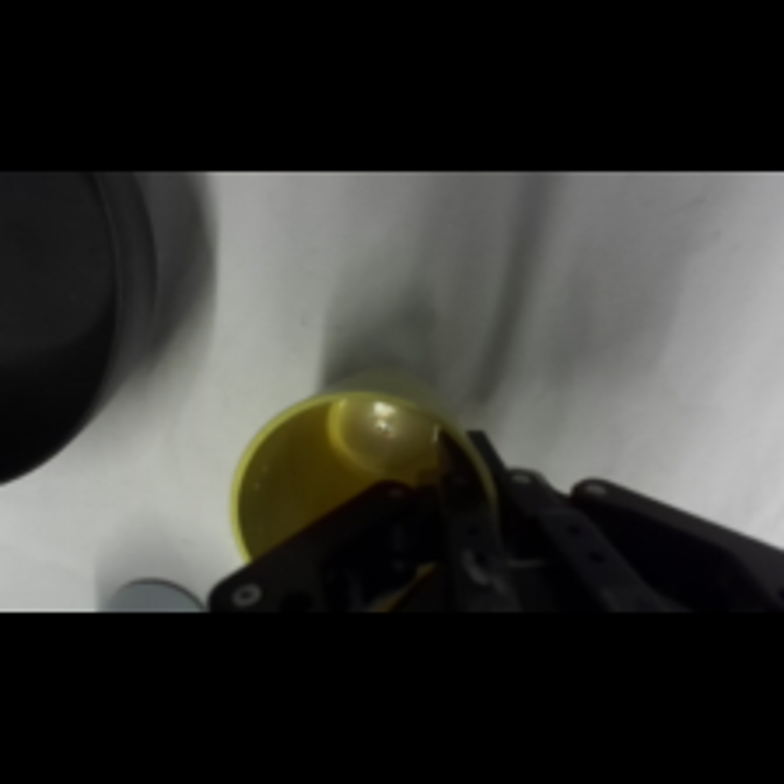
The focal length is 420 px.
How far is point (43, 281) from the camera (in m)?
0.18
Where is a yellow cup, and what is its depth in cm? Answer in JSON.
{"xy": [365, 432], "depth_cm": 19.3}
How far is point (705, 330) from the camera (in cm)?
18.7
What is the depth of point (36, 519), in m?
0.23
